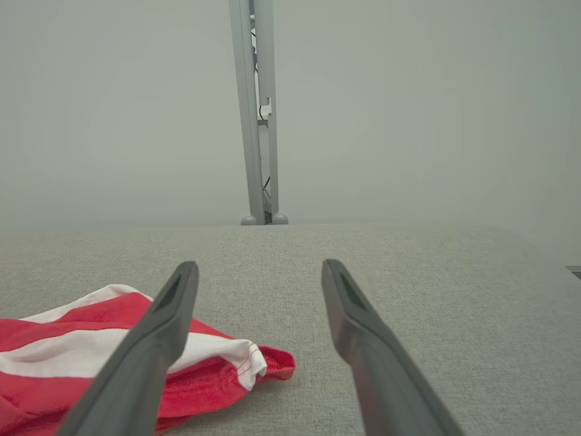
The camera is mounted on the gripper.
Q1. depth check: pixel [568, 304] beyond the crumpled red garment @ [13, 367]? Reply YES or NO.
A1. YES.

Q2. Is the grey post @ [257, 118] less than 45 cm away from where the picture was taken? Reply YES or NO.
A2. NO.

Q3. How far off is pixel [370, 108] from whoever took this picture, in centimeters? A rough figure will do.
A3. 66 cm.

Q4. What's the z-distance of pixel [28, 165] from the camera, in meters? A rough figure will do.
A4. 0.66 m.

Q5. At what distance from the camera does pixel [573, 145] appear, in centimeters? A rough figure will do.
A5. 69 cm.

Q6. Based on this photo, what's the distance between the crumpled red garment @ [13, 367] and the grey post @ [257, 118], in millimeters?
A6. 588 mm.

